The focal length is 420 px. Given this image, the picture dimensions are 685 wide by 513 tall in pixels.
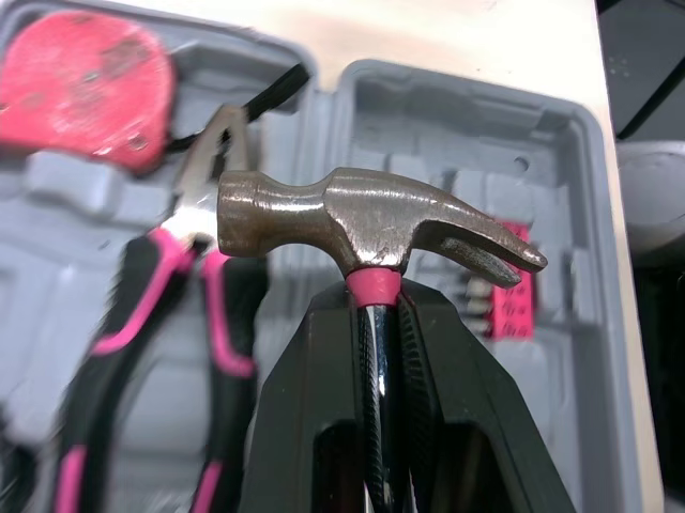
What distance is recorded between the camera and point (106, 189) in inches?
6.13

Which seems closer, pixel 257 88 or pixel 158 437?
pixel 158 437

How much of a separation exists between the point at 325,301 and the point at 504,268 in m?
0.046

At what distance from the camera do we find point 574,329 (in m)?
0.157

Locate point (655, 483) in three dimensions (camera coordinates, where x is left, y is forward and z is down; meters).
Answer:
(-0.116, 0.153, 0.084)

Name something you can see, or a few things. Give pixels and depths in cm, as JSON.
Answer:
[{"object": "hammer", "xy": [353, 218], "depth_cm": 9.2}]

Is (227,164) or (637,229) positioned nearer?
(227,164)

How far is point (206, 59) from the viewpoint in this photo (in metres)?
0.175

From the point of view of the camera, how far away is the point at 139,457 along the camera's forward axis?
13.5 cm

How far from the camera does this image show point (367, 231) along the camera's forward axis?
9.1 cm

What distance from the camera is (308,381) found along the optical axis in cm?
6.2

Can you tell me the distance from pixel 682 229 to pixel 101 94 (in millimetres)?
338

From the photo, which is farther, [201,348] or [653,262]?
[653,262]

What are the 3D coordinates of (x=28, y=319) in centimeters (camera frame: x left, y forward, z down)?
(10.9, 14.5, 2.2)

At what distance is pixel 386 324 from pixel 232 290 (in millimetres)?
78

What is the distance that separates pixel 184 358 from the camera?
0.145 metres

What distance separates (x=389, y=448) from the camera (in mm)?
71

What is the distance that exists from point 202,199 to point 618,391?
17.1 cm
